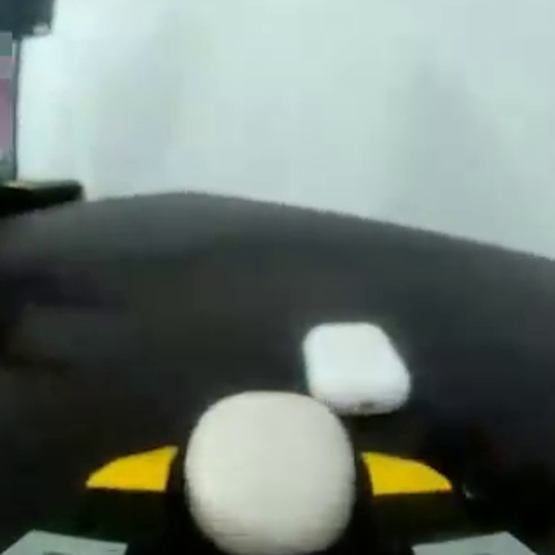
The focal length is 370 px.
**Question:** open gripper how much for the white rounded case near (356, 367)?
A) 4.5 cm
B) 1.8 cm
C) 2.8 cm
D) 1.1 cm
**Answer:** A) 4.5 cm

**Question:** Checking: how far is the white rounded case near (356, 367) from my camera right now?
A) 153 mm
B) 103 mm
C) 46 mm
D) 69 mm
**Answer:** A) 153 mm

